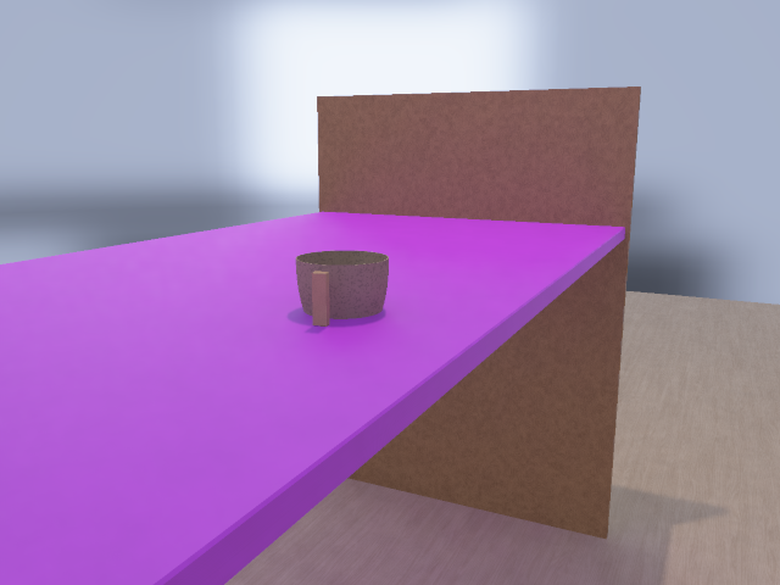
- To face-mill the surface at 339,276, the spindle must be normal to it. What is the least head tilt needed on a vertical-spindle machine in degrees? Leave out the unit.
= 88
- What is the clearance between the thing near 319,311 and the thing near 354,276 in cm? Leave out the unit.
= 1.8
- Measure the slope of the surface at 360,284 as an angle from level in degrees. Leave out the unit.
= 86
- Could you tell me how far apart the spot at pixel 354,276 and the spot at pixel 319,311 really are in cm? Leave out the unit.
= 5.7
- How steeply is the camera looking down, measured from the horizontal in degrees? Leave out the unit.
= 12
